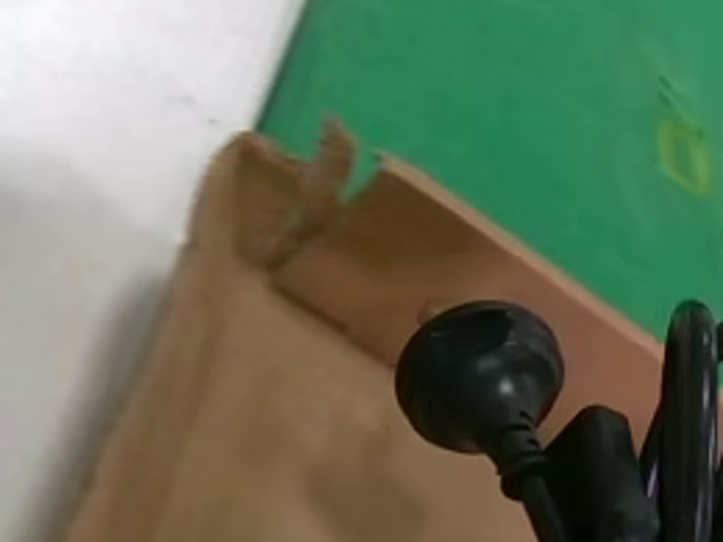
Is the surface at [557, 48] at less than 1000 millimeters from the camera? True or false? True
Need the camera-distance difference: the surface at [351, 18] minus the surface at [76, 56]. A rough figure will do. 73 millimeters
is the surface at [321, 318] nearer to camera compared to the surface at [165, 415]
True or false? False
Let me know the depth of the surface at [368, 248]. A rough figure will do. 277 millimeters
